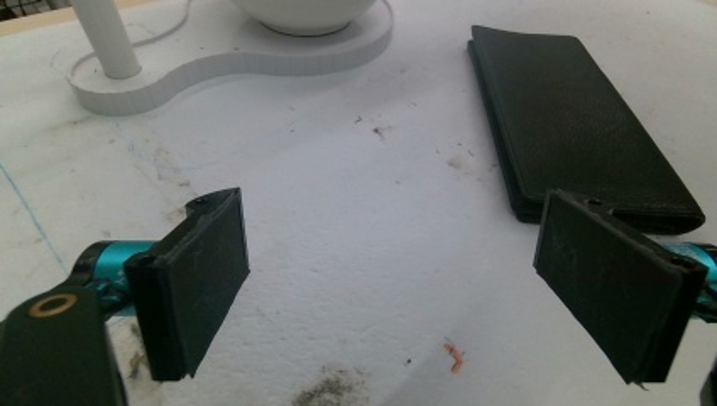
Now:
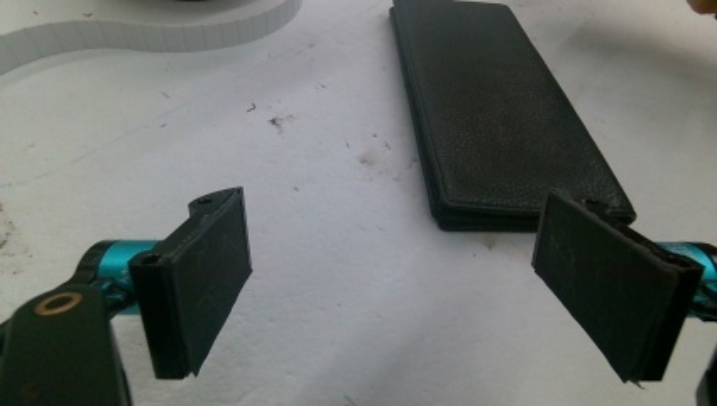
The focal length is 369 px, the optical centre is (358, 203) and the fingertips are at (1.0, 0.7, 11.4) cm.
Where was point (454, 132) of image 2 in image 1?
[530, 141]
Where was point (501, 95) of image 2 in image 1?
[572, 113]
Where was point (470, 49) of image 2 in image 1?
[543, 75]
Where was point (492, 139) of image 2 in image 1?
[565, 148]
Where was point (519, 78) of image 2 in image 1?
[589, 99]
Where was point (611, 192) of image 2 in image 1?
[680, 197]
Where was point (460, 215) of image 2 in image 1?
[538, 209]
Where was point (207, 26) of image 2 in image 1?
[322, 56]
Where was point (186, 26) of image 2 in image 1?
[307, 55]
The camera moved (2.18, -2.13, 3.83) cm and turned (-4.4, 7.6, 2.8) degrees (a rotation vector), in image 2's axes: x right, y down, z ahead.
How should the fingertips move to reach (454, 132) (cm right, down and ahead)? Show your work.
Match in image 1: (530, 141)
Lens distortion: small
Corrected for the turn = (530, 141) rotated by (4.4, -7.6, -2.8) degrees = (472, 108)
Shift in y = 108 − 132 = -24 px
Pixels from centre = 108 − 203 = -95 px
Depth = (focal length × move down − pixels from centre × move ahead) / shift = (369 × (-2.13) − (-95) × 3.83) / (-24) = (-785.97 − (-363.85)) / (-24) = -422.12 / (-24) = 17.6 cm
Right of the camera = (x − centre x) × depth / focal length = (454 − 358) × 17.6 / 369 = 4.6 cm
Down from the camera = (y − centre y) × depth / focal length = (132 − 203) × 17.6 / 369 = -3.4 cm
Offset = (right, down, depth) − fingertips = (4.6, -3.4, 17.6) − (1.0, 0.7, 11.4) = (3.6, -4.1, 6.2) cm
Is that point where the fingertips would close? no
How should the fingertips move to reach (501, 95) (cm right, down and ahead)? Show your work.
Match in image 1: (572, 113)
Lens distortion: small
Corrected for the turn = (572, 113) rotated by (4.4, -7.6, -2.8) degrees = (510, 80)
Shift in y = 80 − 95 = -15 px
Pixels from centre = 80 − 203 = -123 px
Depth = (focal length × move down − pixels from centre × move ahead) / shift = (369 × (-2.13) − (-123) × 3.83) / (-15) = (-785.97 − (-471.09)) / (-15) = -314.88 / (-15) = 21.0 cm
Right of the camera = (x − centre x) × depth / focal length = (501 − 358) × 21.0 / 369 = 8.1 cm
Down from the camera = (y − centre y) × depth / focal length = (95 − 203) × 21.0 / 369 = -6.1 cm
Offset = (right, down, depth) − fingertips = (8.1, -6.1, 21.0) − (1.0, 0.7, 11.4) = (7.1, -6.8, 9.6) cm
Is that point where the fingertips would close? no
